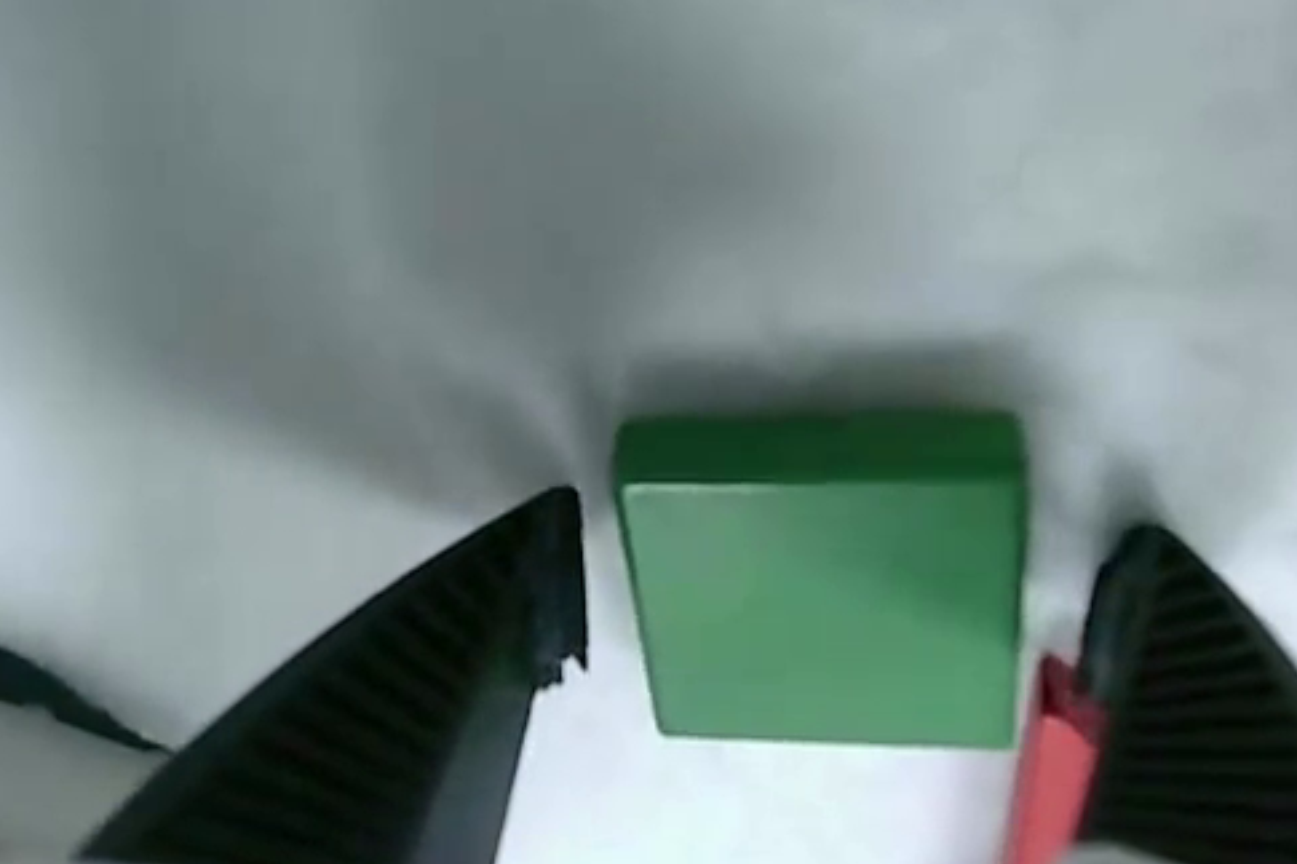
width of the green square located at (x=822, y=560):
3.8 centimetres
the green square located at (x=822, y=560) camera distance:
12.0 centimetres
